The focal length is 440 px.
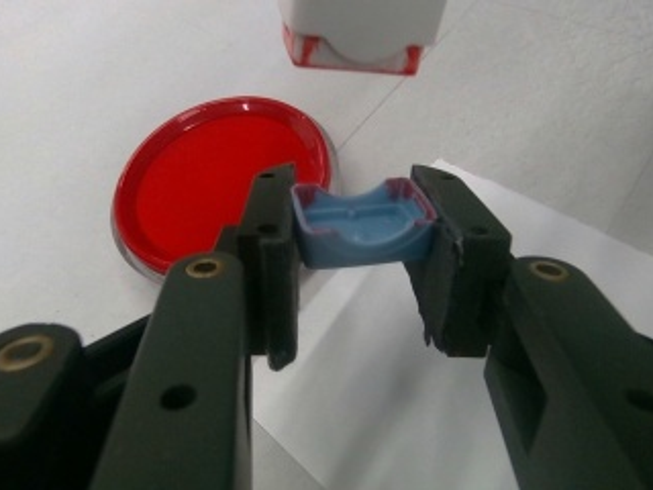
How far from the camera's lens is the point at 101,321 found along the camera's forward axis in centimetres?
14.2

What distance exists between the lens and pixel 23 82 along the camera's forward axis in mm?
219

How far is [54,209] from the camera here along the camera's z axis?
0.17m

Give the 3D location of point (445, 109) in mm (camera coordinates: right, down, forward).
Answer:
(45, -51, 168)

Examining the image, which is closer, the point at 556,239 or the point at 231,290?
the point at 231,290

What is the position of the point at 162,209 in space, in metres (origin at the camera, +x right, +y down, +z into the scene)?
(-0.055, -0.012, 0.147)

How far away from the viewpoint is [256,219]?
8.3 cm

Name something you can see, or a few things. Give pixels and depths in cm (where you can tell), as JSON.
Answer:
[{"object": "blue cap", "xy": [362, 221]}, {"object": "white paper sheet", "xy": [378, 407], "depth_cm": 11.7}]

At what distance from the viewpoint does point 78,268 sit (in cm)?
15.4

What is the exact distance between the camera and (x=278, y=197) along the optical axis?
91mm

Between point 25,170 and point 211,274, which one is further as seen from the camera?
point 25,170

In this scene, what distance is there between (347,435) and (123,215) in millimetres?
99

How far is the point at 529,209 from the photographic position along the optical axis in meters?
0.14

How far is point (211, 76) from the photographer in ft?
0.65

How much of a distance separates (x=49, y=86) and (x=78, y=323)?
137 mm

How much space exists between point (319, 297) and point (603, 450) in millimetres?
96

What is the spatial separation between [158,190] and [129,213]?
1.2cm

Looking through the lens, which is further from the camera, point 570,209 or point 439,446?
point 570,209
